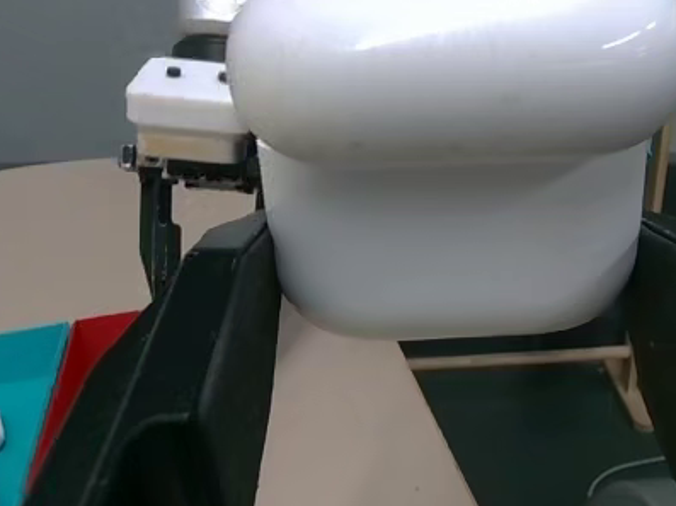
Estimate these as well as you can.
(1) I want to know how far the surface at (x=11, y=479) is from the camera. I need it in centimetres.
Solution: around 31.3 cm
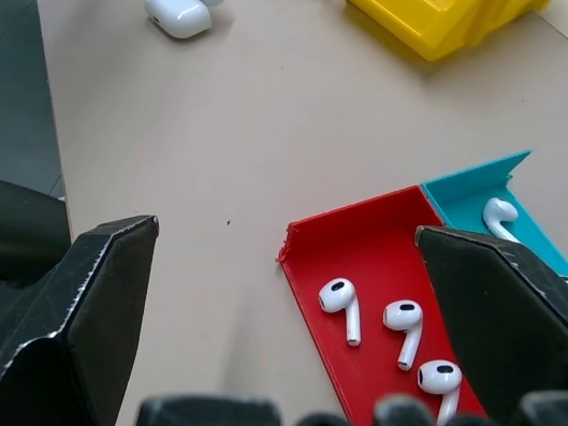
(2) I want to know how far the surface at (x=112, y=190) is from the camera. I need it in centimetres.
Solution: around 22.6 cm
